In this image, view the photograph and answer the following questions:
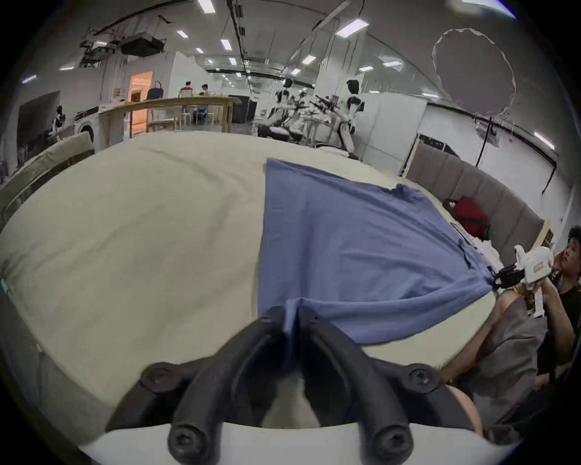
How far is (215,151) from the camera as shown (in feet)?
1.549

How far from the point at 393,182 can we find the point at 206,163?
0.873 meters

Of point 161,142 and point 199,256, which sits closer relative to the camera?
point 199,256

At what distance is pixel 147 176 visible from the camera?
0.257m

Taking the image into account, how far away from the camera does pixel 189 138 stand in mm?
640

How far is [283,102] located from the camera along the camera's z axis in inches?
113.62

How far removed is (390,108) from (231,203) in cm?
359.4

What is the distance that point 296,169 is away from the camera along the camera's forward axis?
41.1 cm

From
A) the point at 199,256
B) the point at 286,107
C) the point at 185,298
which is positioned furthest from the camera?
the point at 286,107

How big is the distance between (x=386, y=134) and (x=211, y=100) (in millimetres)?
2877

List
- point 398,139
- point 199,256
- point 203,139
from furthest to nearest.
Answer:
1. point 398,139
2. point 203,139
3. point 199,256

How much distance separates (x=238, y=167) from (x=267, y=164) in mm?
73

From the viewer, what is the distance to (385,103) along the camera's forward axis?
7.648 feet

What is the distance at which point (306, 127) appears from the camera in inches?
162.63

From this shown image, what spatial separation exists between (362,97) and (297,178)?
415.9 centimetres

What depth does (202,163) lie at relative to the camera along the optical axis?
355 millimetres

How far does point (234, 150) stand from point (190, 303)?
1.764 feet

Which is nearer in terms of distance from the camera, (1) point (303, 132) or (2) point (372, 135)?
(2) point (372, 135)

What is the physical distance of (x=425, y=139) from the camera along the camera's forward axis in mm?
3014

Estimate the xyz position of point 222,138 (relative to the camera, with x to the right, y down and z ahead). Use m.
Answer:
(-0.330, -0.463, 0.716)

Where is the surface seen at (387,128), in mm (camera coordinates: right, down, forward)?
(1774, -1917, 2448)

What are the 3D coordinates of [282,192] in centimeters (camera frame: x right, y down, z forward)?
(-1.4, -7.1, 29.6)

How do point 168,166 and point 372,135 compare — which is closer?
point 168,166
